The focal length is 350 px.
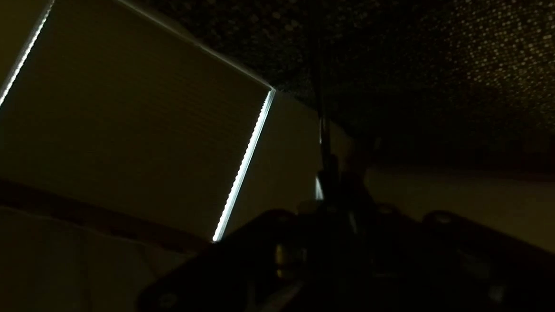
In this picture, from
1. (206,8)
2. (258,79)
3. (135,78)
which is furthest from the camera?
(258,79)

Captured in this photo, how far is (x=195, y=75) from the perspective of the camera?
1.163 meters

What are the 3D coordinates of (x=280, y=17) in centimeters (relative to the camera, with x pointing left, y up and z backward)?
(-0.6, 32.9, -82.6)

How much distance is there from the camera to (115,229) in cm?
93.5

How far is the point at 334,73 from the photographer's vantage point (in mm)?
836

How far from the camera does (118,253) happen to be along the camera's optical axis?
866mm

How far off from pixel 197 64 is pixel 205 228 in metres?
0.553

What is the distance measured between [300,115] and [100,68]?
69.1 centimetres

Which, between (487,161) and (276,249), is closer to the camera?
(276,249)

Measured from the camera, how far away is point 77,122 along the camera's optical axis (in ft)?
3.271

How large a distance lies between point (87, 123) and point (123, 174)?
181 mm

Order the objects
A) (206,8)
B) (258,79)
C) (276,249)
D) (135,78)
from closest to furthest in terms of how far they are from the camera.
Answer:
(276,249)
(206,8)
(135,78)
(258,79)

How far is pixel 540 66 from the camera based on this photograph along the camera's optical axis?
55.1 cm

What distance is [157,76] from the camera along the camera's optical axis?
3.635 ft

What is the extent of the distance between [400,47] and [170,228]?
2.753 feet

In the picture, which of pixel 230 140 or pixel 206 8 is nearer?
pixel 206 8

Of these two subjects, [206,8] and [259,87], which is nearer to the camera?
[206,8]

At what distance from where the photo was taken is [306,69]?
103.4 centimetres

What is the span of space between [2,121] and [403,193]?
1.200 metres

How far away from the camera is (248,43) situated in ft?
3.332

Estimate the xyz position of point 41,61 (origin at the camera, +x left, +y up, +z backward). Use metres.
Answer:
(0.665, 0.267, -0.971)

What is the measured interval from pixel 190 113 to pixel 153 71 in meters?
0.173

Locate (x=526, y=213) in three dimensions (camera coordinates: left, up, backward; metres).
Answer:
(-0.634, -0.147, -0.897)
